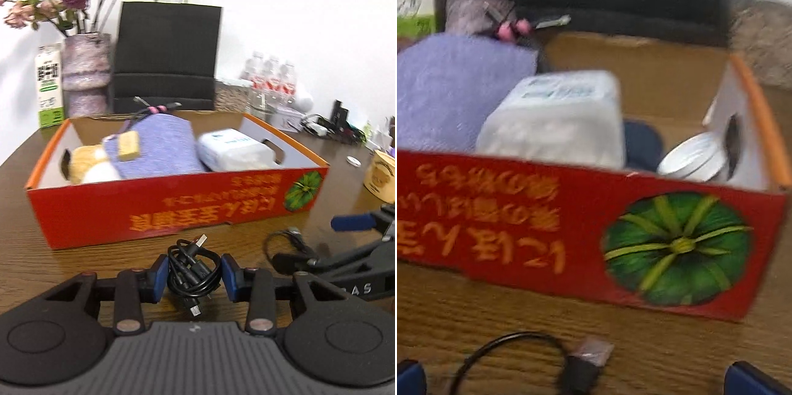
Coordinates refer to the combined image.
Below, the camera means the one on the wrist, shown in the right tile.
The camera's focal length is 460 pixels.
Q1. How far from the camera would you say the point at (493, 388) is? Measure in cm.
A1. 16 cm.

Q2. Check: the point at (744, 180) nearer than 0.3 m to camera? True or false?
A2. True.

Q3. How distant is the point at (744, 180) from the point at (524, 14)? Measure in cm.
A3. 44 cm.

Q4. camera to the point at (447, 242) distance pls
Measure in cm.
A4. 20 cm.

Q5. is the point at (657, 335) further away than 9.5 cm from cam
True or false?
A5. True.

